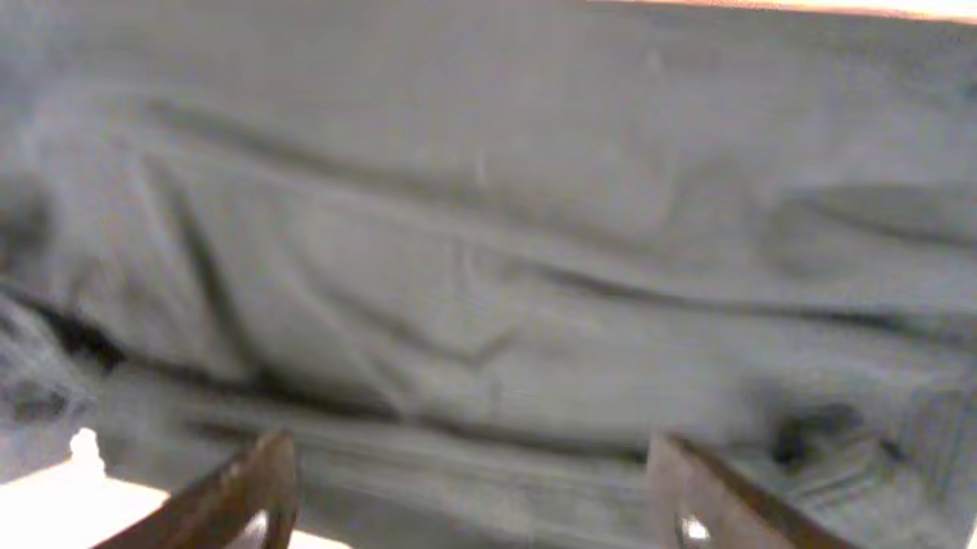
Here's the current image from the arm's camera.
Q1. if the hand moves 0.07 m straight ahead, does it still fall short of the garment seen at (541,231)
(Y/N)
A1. Y.

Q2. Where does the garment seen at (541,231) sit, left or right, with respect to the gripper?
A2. Right.

